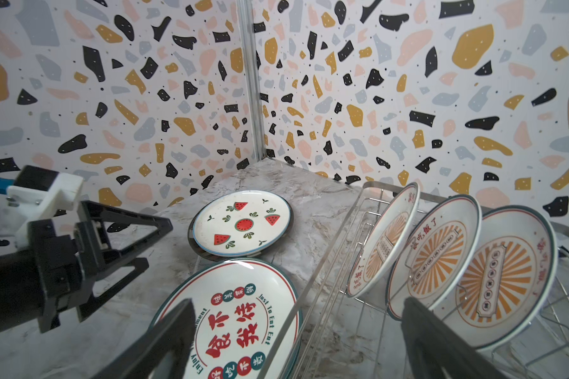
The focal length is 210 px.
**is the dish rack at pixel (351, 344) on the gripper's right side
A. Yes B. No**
A. Yes

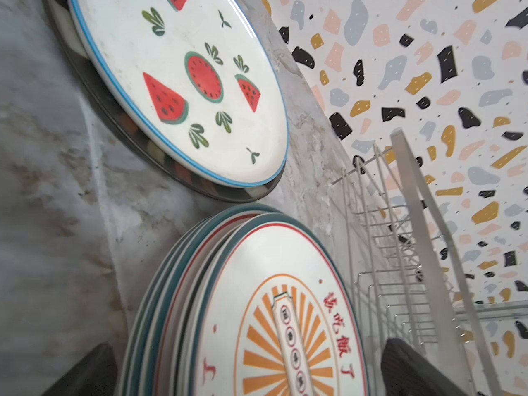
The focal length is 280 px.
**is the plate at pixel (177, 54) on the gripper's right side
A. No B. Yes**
A. No

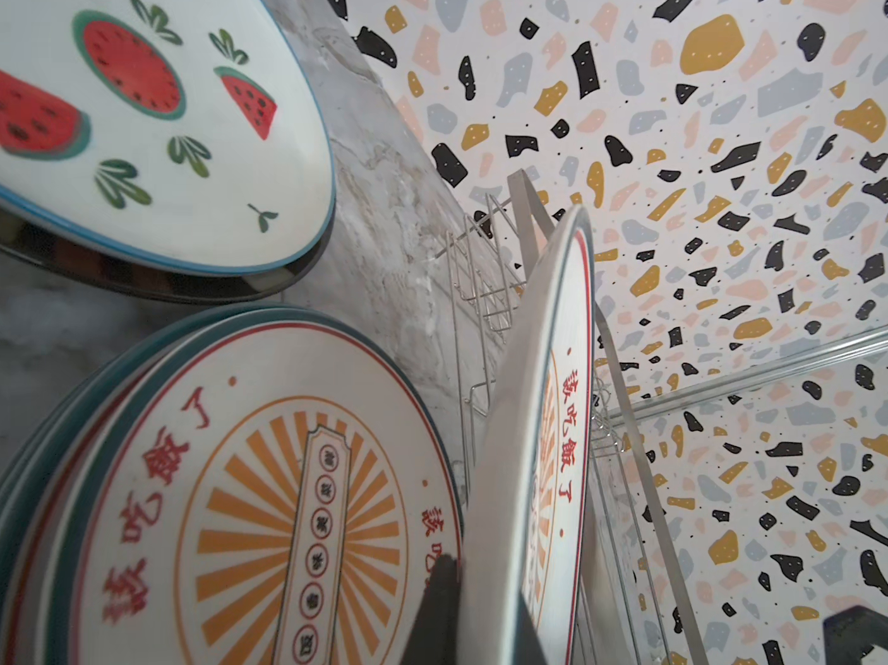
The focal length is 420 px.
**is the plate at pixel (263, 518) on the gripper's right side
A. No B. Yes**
A. No

